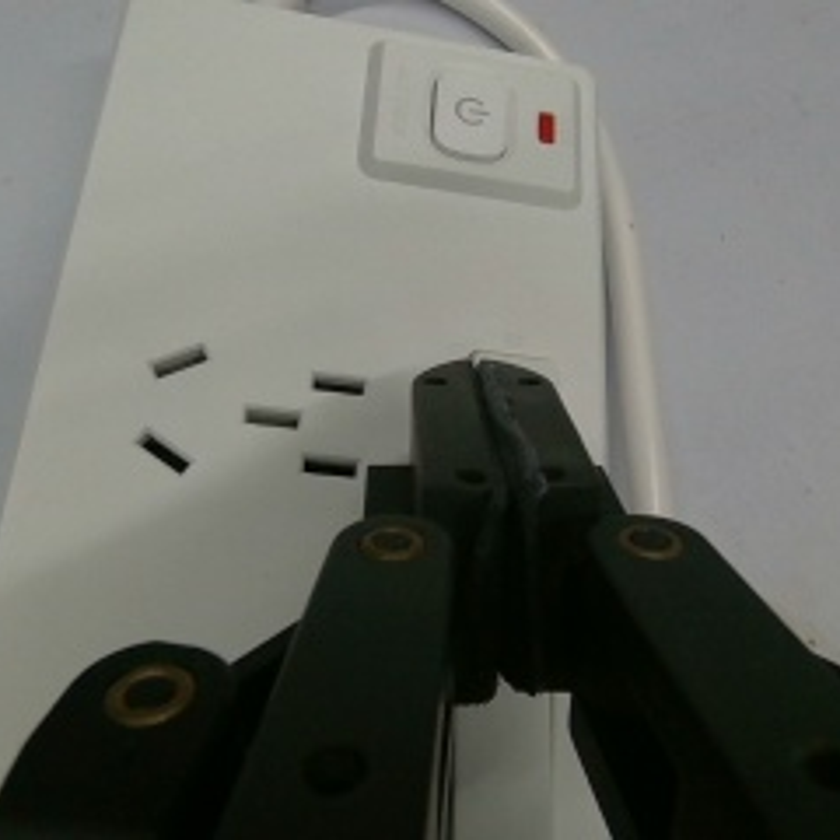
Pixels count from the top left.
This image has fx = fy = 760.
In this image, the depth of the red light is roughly 13 cm.
